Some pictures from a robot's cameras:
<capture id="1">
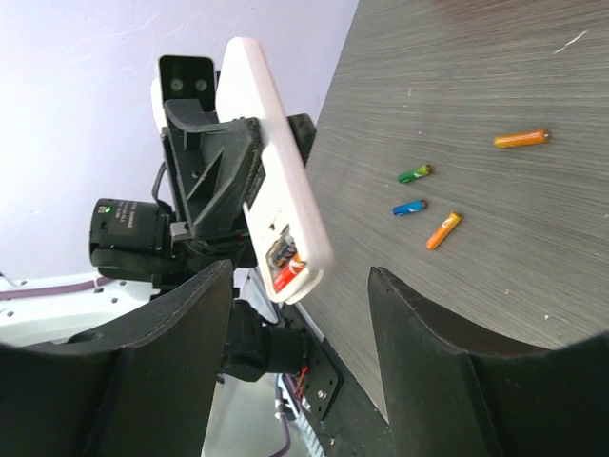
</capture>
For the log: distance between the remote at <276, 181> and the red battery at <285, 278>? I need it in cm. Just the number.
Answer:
4.3
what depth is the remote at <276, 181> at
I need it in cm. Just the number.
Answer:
15.7
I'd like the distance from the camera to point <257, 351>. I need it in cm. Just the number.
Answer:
44.5
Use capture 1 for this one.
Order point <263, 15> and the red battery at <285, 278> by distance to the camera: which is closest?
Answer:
red battery at <285, 278>
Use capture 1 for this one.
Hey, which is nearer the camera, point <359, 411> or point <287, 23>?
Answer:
point <359, 411>
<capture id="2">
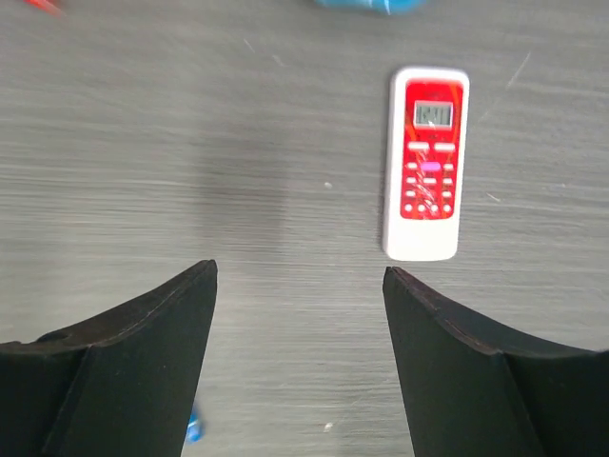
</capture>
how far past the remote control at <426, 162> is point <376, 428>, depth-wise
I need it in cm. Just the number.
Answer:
4.8
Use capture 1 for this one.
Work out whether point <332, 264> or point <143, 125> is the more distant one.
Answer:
point <143, 125>
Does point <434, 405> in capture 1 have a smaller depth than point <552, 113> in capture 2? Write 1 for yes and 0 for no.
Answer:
1
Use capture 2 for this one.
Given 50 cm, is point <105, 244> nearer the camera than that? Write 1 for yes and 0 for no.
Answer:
1
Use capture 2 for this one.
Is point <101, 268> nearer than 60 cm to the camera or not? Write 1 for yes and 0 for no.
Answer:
1
